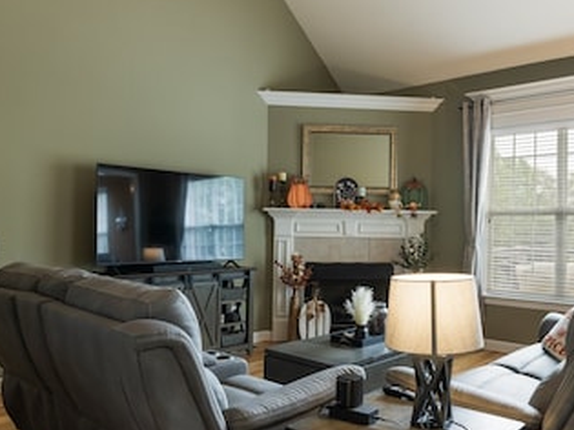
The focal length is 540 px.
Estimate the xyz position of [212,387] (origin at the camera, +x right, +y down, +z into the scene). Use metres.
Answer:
(-0.24, 0.58, 1.87)

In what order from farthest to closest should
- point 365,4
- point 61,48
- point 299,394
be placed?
point 365,4, point 61,48, point 299,394

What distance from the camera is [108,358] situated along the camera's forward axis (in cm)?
182

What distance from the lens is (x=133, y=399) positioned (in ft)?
5.85

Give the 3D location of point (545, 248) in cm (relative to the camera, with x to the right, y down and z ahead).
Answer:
(249, 32, 488)

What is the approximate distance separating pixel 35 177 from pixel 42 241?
19.3 inches

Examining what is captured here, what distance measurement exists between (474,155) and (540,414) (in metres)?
3.80

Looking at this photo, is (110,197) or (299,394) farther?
(110,197)

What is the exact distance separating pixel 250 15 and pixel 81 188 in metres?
2.48

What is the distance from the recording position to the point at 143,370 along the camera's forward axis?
168 centimetres

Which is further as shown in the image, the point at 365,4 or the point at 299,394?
the point at 365,4

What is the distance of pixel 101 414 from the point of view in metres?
2.17

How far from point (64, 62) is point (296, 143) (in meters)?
2.28

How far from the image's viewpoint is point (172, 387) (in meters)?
1.71

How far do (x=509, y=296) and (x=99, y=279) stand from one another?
4.15m

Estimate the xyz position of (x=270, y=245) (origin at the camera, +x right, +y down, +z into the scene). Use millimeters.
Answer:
(-144, 323, 5854)

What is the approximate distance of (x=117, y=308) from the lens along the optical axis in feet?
6.46

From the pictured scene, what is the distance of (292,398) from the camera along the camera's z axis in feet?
6.52

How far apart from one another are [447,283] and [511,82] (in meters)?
4.30

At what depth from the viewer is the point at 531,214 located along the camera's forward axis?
16.5 ft

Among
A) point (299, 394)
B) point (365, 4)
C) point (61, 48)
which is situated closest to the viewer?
point (299, 394)

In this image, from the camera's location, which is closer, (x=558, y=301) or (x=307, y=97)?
(x=558, y=301)

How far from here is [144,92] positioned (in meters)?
5.05
